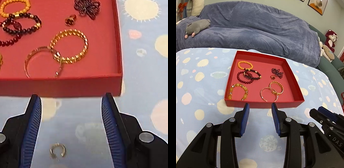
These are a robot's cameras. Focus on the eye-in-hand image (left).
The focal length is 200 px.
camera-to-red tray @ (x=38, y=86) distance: 0.223 m.
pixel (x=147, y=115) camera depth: 0.224 m.
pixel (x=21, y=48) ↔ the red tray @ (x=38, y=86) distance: 0.109 m.
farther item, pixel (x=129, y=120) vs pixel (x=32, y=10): Pixel (x=32, y=10).
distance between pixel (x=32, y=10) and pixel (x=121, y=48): 0.187 m.
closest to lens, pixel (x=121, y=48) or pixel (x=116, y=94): Pixel (x=116, y=94).
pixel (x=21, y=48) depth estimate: 0.302 m.
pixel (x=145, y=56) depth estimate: 0.264 m.
